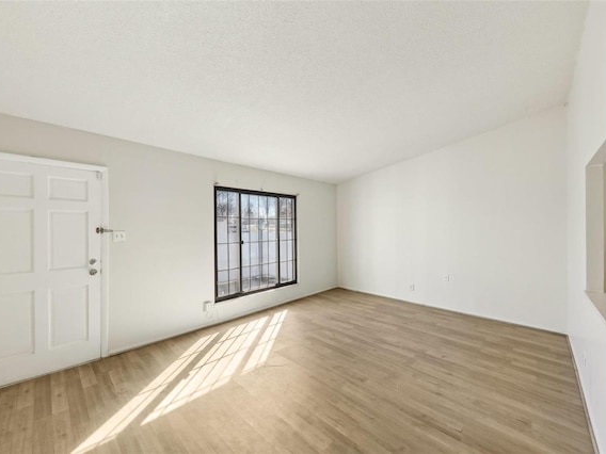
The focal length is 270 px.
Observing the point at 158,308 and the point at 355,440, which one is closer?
the point at 355,440

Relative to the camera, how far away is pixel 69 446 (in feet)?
5.61

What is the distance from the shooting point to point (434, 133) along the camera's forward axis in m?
4.09

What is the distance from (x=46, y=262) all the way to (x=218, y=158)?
2.34 m

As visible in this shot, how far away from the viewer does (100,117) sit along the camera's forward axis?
101 inches

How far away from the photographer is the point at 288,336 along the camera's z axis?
357 centimetres

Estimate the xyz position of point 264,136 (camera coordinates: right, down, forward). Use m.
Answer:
(-0.52, -1.17, 3.44)

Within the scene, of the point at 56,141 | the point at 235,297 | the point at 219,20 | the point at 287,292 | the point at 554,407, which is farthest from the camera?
the point at 287,292

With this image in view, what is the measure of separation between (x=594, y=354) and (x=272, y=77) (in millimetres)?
3193

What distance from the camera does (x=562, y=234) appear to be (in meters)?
3.71

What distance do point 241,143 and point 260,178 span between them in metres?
1.19

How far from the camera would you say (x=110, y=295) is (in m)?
2.94

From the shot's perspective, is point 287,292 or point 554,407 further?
point 287,292

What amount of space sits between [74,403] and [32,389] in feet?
1.84

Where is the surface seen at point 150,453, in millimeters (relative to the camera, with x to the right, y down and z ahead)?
(-974, 1444, 1657)

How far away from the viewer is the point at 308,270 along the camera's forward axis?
223 inches

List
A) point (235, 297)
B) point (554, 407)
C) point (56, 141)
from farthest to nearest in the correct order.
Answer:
point (235, 297)
point (56, 141)
point (554, 407)

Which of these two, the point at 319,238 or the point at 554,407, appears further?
the point at 319,238

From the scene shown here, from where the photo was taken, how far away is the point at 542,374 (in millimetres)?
2671

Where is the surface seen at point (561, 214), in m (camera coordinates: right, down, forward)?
(3.45, -0.16, 3.72)

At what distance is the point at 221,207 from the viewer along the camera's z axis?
412 centimetres

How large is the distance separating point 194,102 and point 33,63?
3.70 feet

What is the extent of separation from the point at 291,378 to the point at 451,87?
11.2 feet
